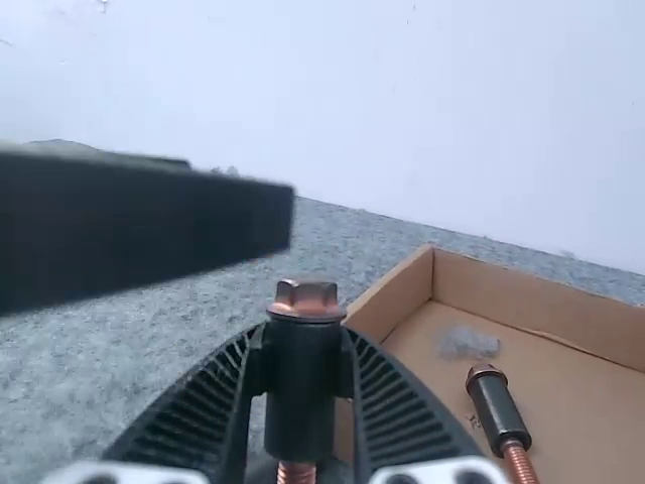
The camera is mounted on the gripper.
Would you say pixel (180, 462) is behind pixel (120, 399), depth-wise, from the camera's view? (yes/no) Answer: no
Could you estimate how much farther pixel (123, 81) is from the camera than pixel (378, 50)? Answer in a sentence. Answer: Depth difference is 14.2 cm.
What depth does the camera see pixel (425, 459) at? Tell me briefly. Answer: Close to 7.4 cm.
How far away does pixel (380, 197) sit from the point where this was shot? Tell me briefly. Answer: 45.5 cm or so.
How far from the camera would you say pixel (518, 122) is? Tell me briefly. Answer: About 37.7 cm.
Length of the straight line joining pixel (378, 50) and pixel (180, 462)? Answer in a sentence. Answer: They're about 39.5 cm apart.
